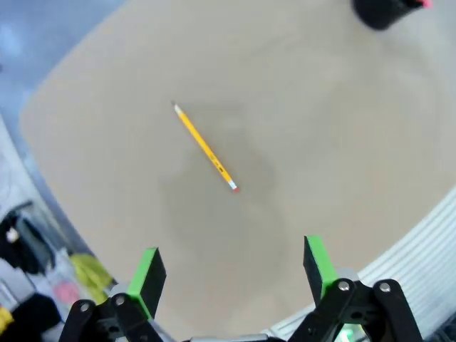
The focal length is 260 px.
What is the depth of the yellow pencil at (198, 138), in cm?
38.2
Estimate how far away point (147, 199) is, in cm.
38.4
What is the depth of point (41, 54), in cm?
122.2
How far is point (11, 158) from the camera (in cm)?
132.4
